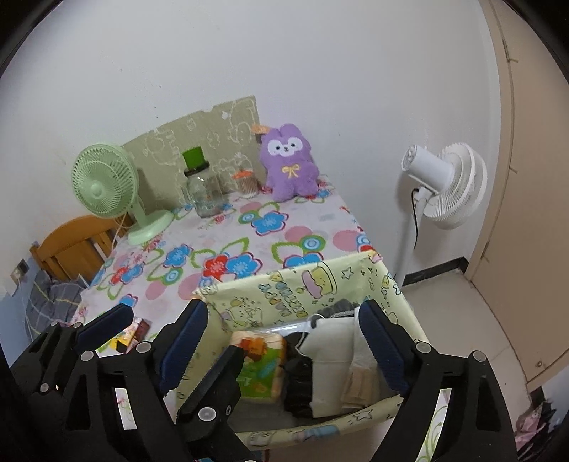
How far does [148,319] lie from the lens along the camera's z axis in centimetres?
31.4

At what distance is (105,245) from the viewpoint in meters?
0.703

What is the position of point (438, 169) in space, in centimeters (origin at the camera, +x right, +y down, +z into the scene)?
(44.0, -20.9, 47.9)

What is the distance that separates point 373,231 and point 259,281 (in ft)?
2.363

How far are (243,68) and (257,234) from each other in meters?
0.468

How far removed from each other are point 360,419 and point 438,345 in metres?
1.042

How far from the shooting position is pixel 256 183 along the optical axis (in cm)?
60.3

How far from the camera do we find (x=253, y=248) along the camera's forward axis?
41.7 centimetres

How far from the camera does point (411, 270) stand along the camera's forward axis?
1.030m

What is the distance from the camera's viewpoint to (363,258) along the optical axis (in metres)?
0.208

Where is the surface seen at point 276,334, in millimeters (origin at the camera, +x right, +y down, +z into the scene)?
(-6, 90, 204)

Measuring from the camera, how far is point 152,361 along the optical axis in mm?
64

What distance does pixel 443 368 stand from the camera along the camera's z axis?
5.3cm

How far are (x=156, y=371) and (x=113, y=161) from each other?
1.729 ft

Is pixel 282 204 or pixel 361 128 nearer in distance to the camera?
pixel 282 204

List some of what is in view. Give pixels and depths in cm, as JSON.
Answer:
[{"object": "green-orange soft pack", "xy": [261, 370], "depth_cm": 17.6}, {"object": "yellow fabric bin", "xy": [356, 280], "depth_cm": 21.7}, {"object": "cream cloth", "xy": [331, 352], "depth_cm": 16.1}]

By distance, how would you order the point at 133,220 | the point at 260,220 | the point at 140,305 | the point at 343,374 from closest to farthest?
the point at 343,374
the point at 140,305
the point at 260,220
the point at 133,220

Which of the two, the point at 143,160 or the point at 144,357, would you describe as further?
the point at 143,160
